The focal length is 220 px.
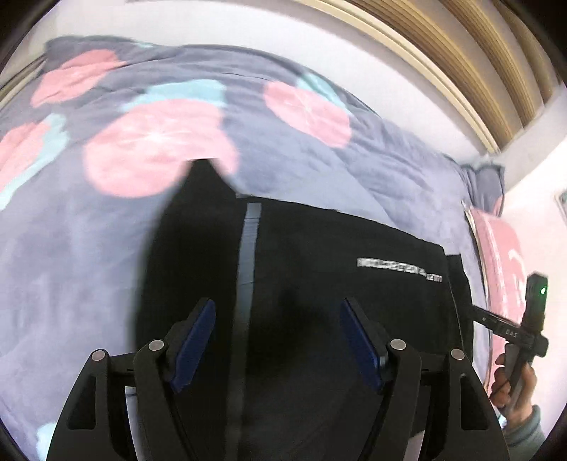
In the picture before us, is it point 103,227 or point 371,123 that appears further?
point 371,123

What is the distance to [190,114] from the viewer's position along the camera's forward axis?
1.080 ft

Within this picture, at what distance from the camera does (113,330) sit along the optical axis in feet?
0.59

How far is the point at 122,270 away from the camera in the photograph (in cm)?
20.9

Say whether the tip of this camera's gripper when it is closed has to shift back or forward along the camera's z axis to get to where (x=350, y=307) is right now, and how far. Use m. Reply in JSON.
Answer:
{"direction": "back", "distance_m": 0.025}

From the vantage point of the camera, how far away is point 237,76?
1.306ft

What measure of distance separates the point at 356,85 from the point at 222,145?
1.392 ft

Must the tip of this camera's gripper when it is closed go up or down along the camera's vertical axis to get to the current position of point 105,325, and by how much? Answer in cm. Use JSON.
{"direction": "down", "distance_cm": 6.1}

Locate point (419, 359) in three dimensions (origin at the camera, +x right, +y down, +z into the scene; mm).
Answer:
(52, 44, 60)

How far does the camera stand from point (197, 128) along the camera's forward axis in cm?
32.3

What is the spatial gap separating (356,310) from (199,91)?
1.567 feet

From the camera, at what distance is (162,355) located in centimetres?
6.6

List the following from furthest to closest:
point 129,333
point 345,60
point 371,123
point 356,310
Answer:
point 371,123 > point 345,60 > point 129,333 > point 356,310

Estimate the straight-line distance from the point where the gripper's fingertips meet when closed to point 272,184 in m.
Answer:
0.24

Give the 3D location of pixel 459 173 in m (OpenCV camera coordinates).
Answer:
(0.752, -0.286, 0.654)

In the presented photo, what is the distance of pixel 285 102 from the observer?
42.5 cm

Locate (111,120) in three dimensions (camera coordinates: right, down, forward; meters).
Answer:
(-0.320, -0.228, 0.270)

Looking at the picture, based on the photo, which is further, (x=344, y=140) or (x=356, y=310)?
(x=344, y=140)

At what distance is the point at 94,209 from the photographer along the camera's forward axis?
21.5 centimetres

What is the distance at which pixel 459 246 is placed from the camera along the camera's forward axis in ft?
1.70

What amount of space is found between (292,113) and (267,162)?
0.17 metres

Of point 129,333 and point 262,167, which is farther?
point 262,167

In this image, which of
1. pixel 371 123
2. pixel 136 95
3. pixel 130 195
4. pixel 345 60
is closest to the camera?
pixel 130 195

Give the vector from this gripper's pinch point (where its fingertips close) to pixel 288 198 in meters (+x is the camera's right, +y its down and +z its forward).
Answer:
(0.013, -0.103, 0.210)

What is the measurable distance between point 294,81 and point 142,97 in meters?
0.36

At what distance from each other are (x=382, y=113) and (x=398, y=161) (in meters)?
0.17
